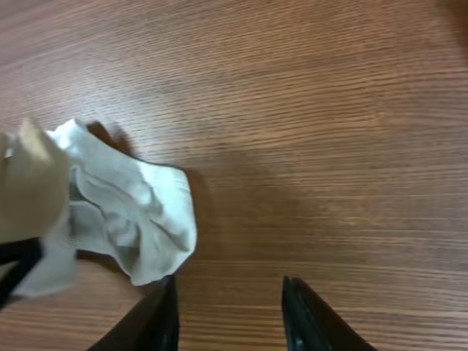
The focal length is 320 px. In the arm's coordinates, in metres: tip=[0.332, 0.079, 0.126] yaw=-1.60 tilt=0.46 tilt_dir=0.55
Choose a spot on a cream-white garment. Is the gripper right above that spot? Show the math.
Cream-white garment: pixel (129, 222)
Where the gripper would land: (289, 214)
Offset right in the picture: about -0.135 m
Offset up in the picture: about -0.014 m
Picture right, in the arm's axes = (cos(yaw), sin(yaw)) = (cos(-1.60), sin(-1.60)) = (-0.029, -1.000)
Picture up, in the arm's axes = (-sin(yaw), cos(yaw)) = (1.000, -0.029)
Move = offset right * picture right + offset up * picture up = -0.135 * (-0.029, -1.000) + (-0.014) * (1.000, -0.029) = (-0.010, 0.135) m
New position = tip + move = (0.332, 0.079) + (-0.010, 0.135) = (0.322, 0.214) m
Distance to move = sqrt((-0.010)^2 + 0.135^2) = 0.135 m
Lined up (within 0.02 m)? 0.135 >= 0.02, so no
